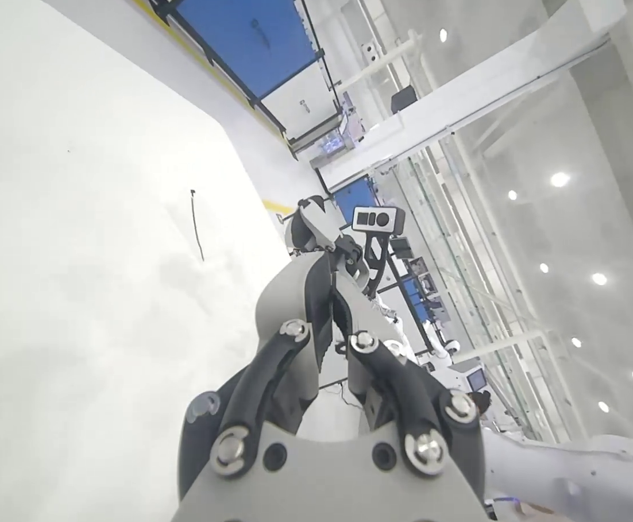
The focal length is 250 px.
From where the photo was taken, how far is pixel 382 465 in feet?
0.185

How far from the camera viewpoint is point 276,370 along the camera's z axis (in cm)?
7.8

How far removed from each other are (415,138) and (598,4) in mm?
1501

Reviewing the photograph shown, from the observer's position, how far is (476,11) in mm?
2857

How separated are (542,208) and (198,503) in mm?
4304

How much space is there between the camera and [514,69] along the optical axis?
231.7 cm

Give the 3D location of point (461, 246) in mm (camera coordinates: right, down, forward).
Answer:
(2542, -254, 4338)

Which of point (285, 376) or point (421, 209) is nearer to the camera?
point (285, 376)

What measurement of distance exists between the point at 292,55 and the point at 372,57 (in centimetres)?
251.8

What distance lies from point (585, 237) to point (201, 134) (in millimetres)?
4004

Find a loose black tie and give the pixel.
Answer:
[196, 226]

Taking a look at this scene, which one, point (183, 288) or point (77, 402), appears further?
point (183, 288)

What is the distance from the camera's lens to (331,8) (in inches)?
143.74

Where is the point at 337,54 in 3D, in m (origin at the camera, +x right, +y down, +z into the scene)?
(0.326, -3.079, 3.770)

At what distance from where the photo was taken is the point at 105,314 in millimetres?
240

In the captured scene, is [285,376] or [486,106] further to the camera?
[486,106]

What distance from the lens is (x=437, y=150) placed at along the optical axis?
4089mm

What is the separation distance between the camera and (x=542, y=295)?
12.031 feet
